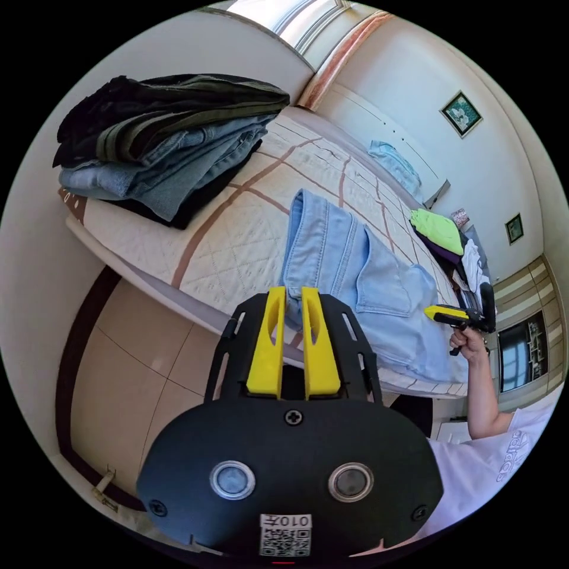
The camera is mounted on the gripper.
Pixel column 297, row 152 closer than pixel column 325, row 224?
No.
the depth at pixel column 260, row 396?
2.4 inches.
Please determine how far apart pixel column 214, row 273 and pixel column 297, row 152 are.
20.9 inches.
